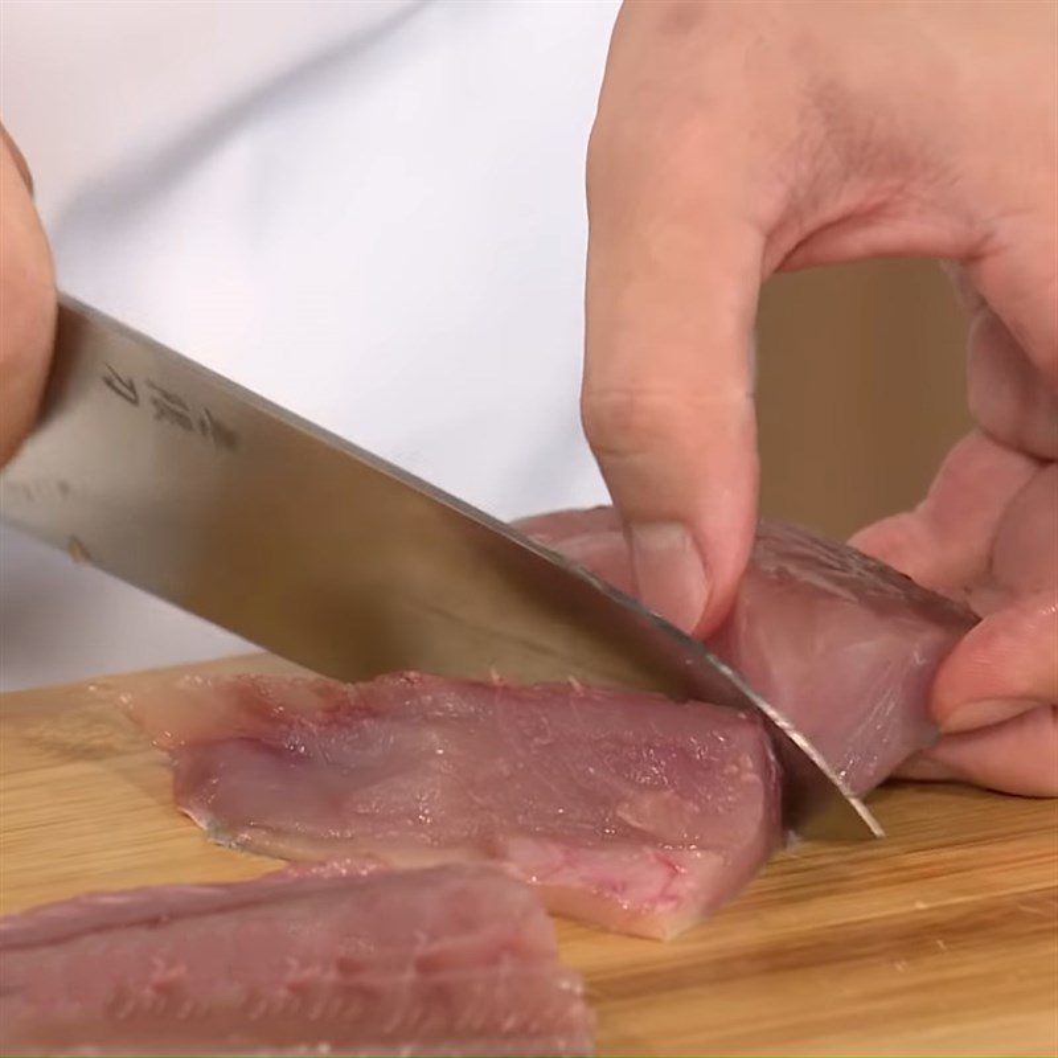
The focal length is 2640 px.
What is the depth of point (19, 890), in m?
0.294
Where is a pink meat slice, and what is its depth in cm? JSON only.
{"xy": [486, 786], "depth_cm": 30.3}
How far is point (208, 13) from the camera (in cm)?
37.7
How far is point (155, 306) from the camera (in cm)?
38.4
